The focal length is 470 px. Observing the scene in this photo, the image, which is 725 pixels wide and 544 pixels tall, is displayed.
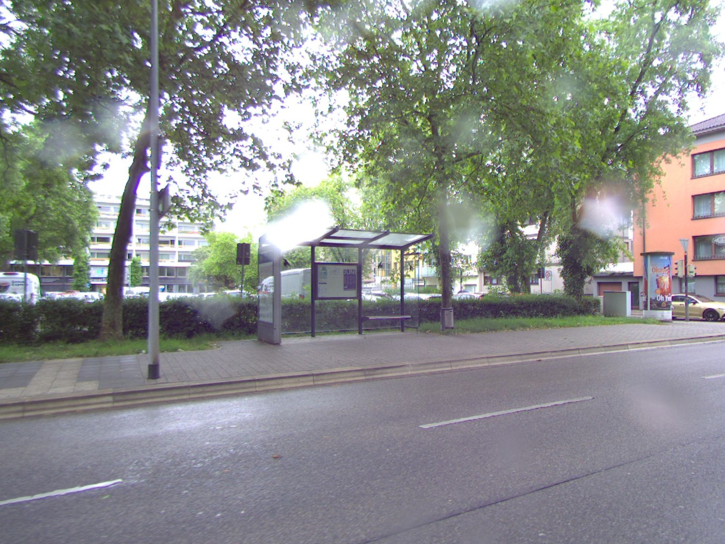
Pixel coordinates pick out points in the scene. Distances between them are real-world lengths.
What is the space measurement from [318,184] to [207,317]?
28.3 meters

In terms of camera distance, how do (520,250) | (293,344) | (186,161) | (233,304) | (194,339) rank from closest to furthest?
(293,344) → (194,339) → (233,304) → (186,161) → (520,250)

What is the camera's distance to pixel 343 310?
53.7ft

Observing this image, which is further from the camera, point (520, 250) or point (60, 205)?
point (60, 205)

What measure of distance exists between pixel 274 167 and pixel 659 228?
3131 cm

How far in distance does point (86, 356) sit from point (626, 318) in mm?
17952

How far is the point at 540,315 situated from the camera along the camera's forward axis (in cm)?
1698

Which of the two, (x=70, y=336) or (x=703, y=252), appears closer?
(x=70, y=336)

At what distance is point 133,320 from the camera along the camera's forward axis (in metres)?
12.7

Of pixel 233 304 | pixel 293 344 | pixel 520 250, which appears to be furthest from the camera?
pixel 520 250

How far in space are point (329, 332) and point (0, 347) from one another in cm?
726

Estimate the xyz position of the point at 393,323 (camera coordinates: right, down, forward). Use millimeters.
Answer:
(1155, 1776, 16824)

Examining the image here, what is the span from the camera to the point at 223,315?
13.8 meters

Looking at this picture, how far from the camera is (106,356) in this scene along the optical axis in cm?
914

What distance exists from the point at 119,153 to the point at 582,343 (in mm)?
18294

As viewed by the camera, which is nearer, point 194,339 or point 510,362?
point 510,362

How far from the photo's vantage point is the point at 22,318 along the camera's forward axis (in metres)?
11.8

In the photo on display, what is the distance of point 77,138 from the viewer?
33.0 ft

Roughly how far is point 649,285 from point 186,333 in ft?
67.5

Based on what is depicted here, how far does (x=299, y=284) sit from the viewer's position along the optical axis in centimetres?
1691

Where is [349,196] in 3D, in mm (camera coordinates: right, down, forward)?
(-1341, -7504, 48872)

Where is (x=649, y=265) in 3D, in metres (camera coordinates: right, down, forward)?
(13.76, -0.30, 21.81)

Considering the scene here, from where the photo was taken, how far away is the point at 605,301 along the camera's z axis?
21.7 metres
